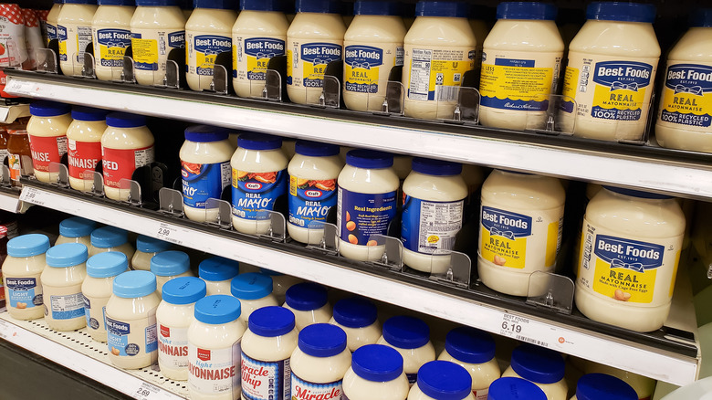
Before I pick it up, is the dark blue lid at [322, 340] wider than 0.045 m?
1) Yes 2) No
Answer:
1)
What is the maximum extent of the blue jar lid at [538, 363]? Roughly is fine.
Answer:
0.1 m.
